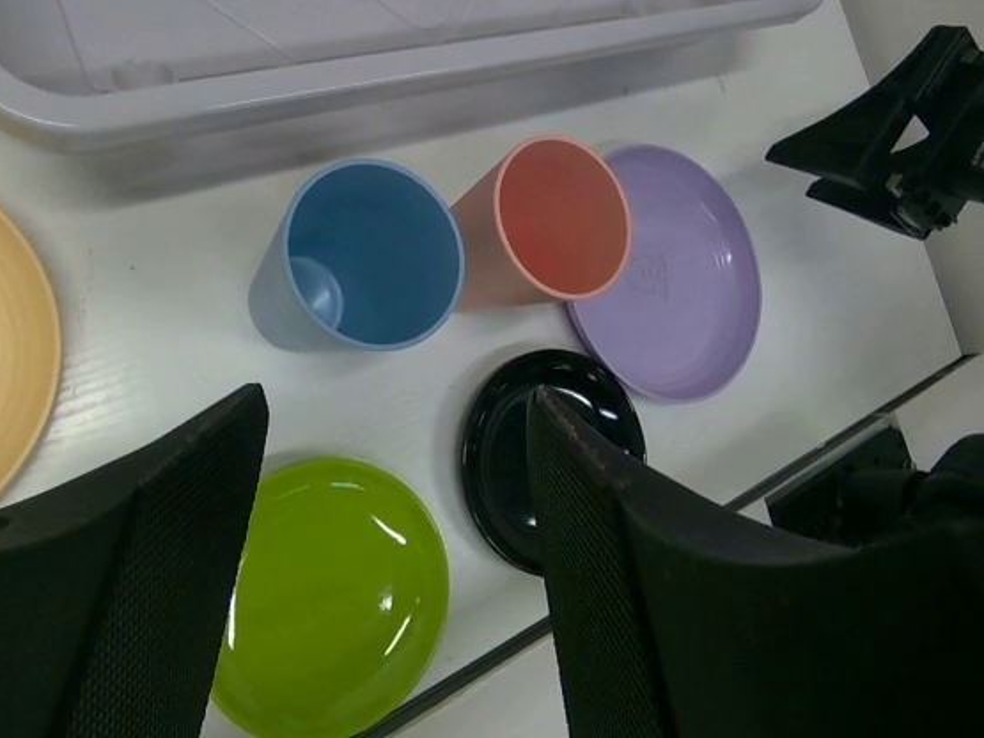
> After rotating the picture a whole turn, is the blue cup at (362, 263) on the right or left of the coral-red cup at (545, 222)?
Left.
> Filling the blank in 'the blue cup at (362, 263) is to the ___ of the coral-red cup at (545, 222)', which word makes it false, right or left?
Right.
